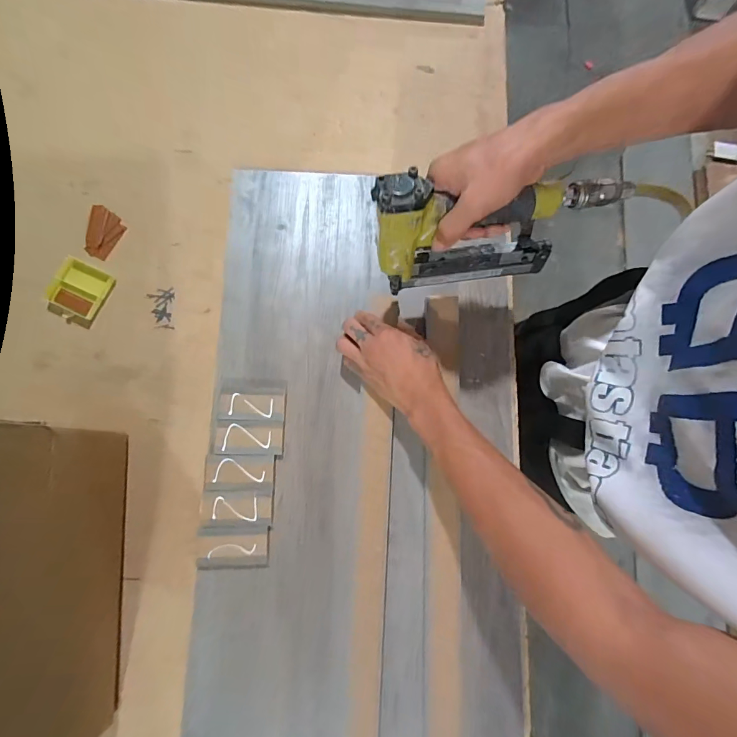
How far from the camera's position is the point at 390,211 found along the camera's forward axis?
1.116 ft

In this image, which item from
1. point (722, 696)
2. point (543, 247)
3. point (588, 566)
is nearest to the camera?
point (722, 696)

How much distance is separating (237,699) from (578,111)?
0.628 metres

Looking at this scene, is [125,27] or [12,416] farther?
[125,27]

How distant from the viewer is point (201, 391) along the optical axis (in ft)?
1.599

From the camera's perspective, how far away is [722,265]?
294mm

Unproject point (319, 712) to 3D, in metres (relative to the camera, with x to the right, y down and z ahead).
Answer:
(-0.052, 0.363, 0.418)

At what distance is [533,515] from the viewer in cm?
31.3

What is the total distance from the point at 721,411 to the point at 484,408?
0.248 m

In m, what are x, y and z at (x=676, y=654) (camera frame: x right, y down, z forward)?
(0.173, 0.160, 0.222)

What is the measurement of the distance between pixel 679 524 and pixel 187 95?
0.734 m

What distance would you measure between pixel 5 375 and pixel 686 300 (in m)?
0.733

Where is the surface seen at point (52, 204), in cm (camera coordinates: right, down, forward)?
(-43.5, -22.7, 54.7)

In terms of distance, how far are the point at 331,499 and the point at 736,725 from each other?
350 mm

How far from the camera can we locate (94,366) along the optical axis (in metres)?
0.501

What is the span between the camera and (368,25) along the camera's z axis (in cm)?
60.2

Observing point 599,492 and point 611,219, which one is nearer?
point 599,492

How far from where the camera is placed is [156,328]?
1.664ft

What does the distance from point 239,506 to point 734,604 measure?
0.423 metres

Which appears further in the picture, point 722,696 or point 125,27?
point 125,27

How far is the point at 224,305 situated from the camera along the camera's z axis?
1.679 feet

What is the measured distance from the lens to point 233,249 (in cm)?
52.3

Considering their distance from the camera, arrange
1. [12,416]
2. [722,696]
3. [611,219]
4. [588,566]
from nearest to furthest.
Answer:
[722,696] → [588,566] → [12,416] → [611,219]
